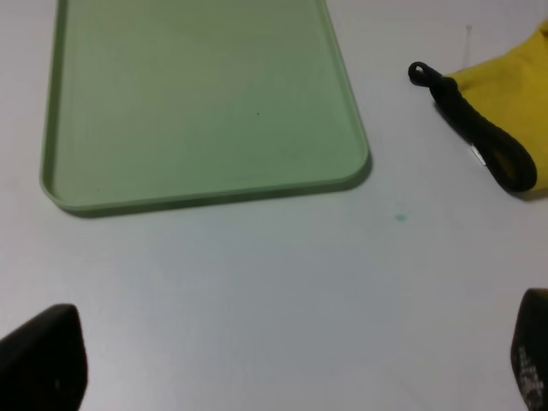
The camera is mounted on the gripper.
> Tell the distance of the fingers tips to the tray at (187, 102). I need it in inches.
14.8 in
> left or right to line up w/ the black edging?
right
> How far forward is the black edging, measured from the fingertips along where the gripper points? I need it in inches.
12.5 in
